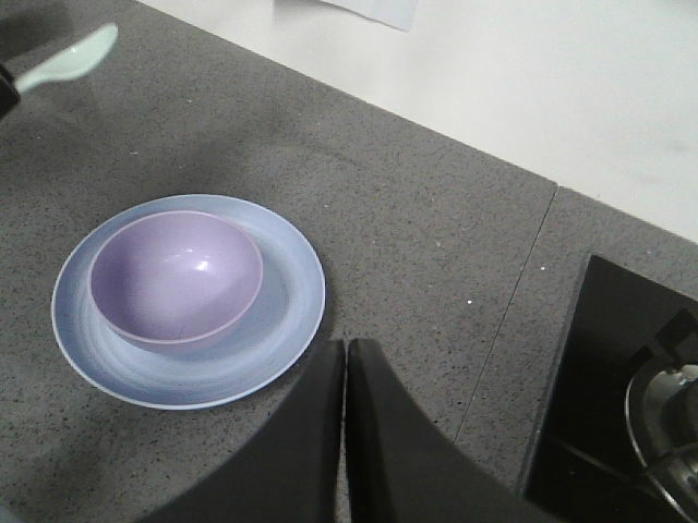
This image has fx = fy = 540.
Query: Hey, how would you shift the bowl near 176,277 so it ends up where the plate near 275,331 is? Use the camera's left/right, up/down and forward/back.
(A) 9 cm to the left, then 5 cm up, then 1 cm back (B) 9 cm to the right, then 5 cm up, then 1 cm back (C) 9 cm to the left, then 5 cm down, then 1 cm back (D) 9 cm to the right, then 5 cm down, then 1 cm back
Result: D
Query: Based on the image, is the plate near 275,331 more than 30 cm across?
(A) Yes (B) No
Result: B
